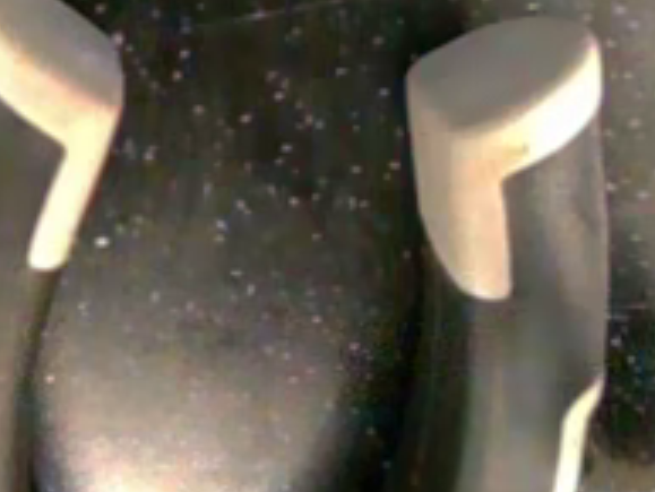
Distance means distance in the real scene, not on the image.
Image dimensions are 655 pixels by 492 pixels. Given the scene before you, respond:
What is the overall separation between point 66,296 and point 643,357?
0.171 feet

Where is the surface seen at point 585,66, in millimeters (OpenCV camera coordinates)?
(17, -12, 78)

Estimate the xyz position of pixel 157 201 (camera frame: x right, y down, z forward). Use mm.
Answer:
(-14, -4, 88)

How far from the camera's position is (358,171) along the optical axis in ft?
0.30

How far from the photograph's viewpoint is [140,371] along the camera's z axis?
9.5 cm

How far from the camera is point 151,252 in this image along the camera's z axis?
0.09 meters

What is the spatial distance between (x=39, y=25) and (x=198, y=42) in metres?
0.01

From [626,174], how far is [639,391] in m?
0.02

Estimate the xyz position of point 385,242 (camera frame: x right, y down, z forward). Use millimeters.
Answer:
(4, 0, 94)

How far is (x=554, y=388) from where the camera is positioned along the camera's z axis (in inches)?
3.40

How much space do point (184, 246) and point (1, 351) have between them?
2.1cm

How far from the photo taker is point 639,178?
9.9 cm

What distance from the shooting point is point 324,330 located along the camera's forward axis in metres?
0.10

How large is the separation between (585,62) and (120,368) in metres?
0.04

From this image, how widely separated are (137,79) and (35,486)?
1.52 inches

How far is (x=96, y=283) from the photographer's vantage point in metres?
0.09

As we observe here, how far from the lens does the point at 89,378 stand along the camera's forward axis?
0.09 m

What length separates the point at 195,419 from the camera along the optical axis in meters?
0.10
